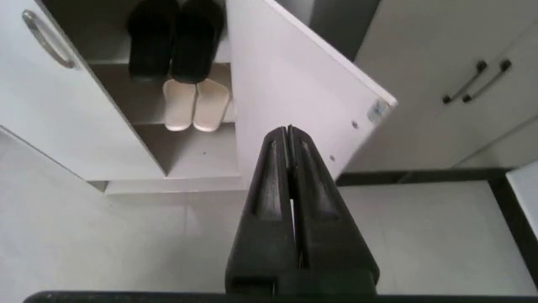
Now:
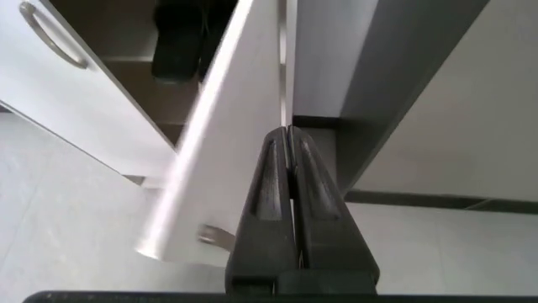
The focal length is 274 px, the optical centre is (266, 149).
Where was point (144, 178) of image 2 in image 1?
[107, 182]
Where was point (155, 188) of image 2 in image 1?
[120, 194]
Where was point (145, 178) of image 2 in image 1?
[108, 183]
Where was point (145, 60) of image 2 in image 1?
[121, 62]
